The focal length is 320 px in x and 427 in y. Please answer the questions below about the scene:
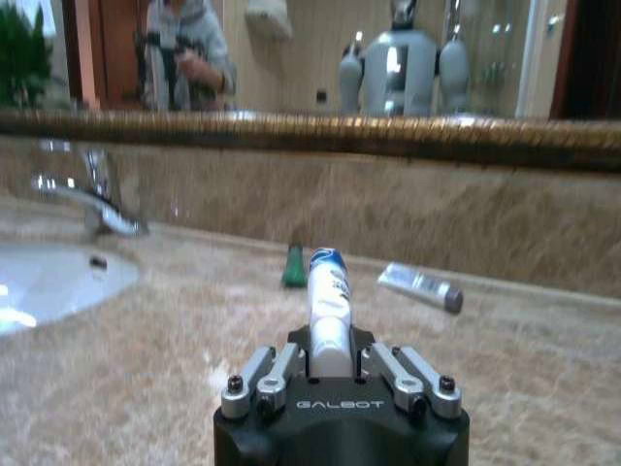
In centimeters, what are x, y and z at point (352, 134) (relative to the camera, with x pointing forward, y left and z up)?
(50.8, -6.5, 12.7)

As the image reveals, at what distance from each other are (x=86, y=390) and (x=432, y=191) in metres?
0.46

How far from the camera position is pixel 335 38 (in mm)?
2891

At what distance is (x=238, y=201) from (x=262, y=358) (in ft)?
1.54

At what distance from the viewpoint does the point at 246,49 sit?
2.44 meters

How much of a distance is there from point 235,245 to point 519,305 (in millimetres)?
445

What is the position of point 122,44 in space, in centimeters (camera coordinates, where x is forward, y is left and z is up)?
(217.7, 130.8, 101.4)

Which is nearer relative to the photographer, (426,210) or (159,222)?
(426,210)

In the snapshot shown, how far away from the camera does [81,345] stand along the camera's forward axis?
0.29 m

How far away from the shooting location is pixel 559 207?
1.442 feet

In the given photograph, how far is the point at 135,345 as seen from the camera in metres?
0.29

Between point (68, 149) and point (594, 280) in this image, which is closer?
point (594, 280)

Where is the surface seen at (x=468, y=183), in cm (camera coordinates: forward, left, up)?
(47.2, -23.3, 6.4)

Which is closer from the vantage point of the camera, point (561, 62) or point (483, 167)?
point (483, 167)

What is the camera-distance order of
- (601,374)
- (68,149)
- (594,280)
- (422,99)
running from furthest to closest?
(422,99), (68,149), (594,280), (601,374)

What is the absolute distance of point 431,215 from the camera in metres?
0.49

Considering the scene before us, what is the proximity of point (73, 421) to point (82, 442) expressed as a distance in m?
0.02

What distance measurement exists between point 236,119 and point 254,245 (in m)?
0.17

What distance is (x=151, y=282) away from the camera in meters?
0.42

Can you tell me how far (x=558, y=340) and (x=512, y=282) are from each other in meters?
0.14

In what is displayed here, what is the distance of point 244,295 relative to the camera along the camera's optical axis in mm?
401

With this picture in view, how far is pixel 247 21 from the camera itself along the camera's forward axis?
2404mm

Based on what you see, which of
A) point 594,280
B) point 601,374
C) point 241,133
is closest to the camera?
point 601,374
